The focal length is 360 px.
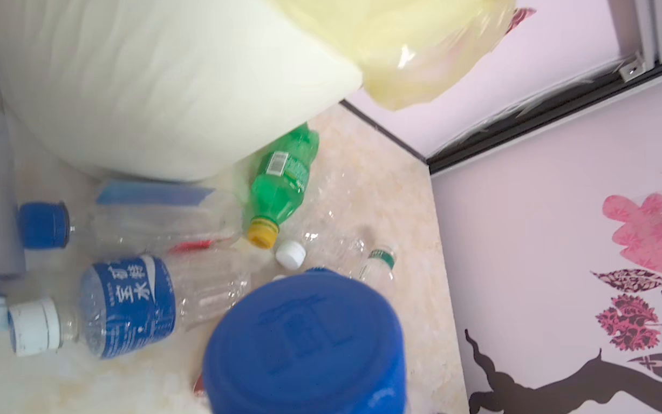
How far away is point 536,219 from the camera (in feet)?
2.417

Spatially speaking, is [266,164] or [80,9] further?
[266,164]

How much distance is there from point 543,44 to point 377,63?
600mm

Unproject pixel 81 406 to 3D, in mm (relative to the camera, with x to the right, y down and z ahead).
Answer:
(-179, 134, 247)

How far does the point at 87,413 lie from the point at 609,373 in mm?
745

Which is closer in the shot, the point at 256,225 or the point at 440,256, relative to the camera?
the point at 256,225

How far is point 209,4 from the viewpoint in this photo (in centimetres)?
16.4

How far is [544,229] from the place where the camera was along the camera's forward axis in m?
0.723

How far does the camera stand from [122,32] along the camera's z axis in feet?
0.609

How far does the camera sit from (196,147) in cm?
26.3

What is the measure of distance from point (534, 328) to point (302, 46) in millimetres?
714

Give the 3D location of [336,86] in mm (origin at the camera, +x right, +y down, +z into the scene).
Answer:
(3, -66, 218)

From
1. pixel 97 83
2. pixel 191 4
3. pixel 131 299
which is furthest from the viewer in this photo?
pixel 131 299

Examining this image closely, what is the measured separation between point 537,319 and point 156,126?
0.727 metres

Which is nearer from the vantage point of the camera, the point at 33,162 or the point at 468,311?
the point at 33,162

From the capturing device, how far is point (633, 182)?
2.127 feet

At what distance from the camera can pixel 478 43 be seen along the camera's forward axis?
204 mm

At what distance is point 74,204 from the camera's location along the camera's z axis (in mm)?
287

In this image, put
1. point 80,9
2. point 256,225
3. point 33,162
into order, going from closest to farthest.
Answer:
point 80,9 → point 33,162 → point 256,225

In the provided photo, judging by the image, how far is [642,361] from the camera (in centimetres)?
57.7

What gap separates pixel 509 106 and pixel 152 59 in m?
0.771

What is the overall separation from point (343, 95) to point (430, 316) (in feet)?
1.736

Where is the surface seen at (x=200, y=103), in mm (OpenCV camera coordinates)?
(-77, -56, 217)
